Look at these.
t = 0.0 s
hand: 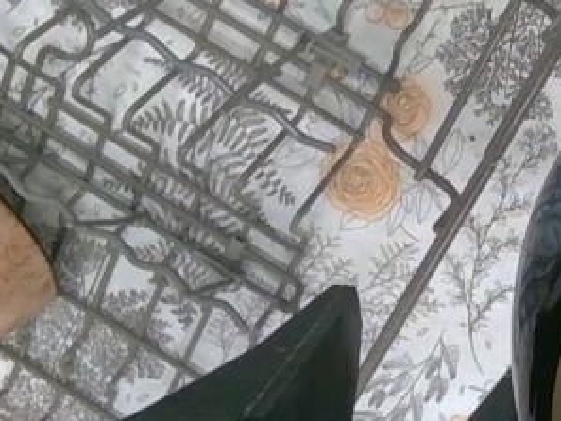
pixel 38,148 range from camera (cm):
46.0
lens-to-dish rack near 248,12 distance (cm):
38.9
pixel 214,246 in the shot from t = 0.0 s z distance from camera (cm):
43.9
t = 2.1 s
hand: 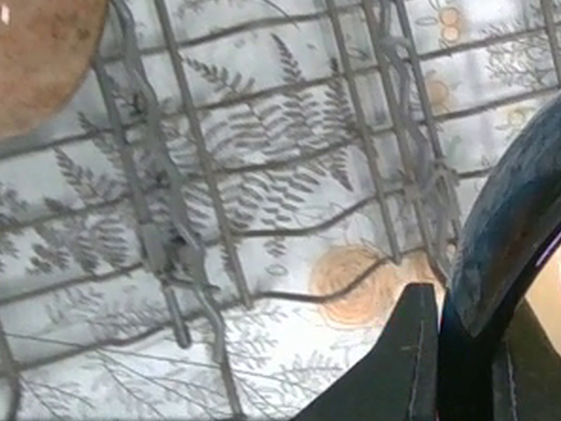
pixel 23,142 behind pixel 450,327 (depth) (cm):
26.0
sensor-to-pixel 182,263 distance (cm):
38.1
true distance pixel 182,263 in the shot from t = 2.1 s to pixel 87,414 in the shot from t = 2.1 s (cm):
7.7
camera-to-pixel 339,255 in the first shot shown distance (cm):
41.1
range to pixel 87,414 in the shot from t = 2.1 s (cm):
38.7
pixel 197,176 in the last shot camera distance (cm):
37.7
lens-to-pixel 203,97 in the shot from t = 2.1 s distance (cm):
37.4
